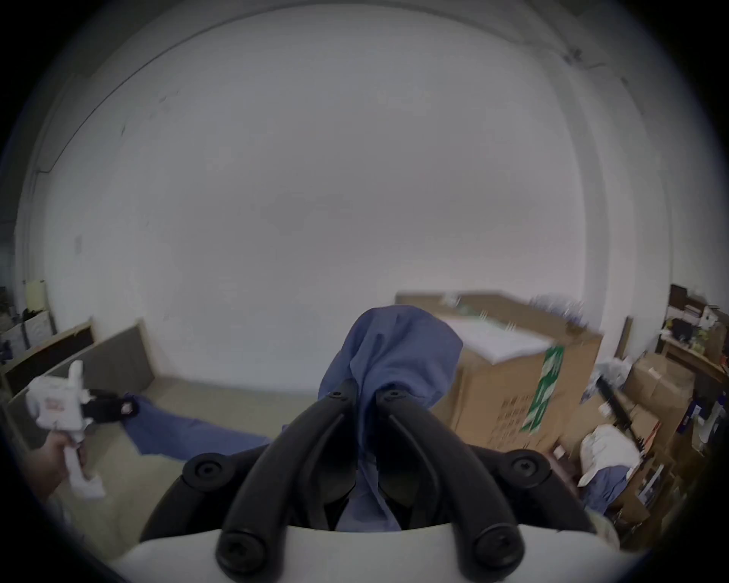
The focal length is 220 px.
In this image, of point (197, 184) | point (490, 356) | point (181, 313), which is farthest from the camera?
point (181, 313)

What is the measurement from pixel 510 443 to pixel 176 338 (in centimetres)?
150.6

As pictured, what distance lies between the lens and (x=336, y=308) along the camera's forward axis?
91.5 cm

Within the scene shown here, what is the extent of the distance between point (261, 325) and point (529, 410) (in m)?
1.02

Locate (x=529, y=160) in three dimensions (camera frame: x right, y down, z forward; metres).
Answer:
(0.919, -0.730, 0.818)

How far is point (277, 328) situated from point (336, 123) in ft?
3.13

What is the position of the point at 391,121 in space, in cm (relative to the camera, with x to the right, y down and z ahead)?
(12.3, -76.2, 76.6)

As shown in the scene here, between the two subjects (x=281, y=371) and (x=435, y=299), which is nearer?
(x=435, y=299)

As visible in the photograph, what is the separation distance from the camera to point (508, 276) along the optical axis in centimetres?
94.0

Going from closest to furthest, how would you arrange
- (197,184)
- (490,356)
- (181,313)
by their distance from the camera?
(490,356) < (197,184) < (181,313)

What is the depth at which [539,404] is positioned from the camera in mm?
360

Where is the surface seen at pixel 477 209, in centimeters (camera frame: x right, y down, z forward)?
(52.5, -38.0, 86.3)

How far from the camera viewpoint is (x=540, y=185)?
0.85 m

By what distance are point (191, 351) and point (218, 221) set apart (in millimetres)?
713

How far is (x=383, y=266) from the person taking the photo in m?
0.89

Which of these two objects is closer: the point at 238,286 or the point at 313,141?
the point at 313,141

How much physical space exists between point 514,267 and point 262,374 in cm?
138.6

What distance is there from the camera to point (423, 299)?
0.84 meters

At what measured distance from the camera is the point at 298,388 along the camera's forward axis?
98.0 cm

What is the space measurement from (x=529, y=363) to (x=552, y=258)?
103.7cm

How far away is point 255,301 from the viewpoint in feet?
2.88

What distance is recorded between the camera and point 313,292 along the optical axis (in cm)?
89.2

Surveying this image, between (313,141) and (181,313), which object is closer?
(313,141)
